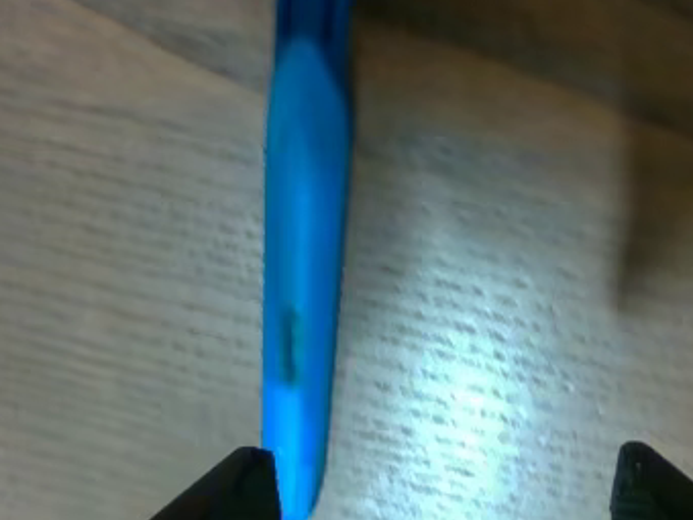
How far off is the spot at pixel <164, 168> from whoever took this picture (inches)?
About 4.4 in from the camera.

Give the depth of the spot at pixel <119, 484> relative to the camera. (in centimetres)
Maybe 14.6 cm.

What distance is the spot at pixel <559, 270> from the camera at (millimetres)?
It's roughly 106 mm from the lens.

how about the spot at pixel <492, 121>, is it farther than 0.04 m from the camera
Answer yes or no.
Yes.

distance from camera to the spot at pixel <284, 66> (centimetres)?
8.3 cm.

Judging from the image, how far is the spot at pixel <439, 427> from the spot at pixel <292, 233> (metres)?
That's roughly 0.054 m.

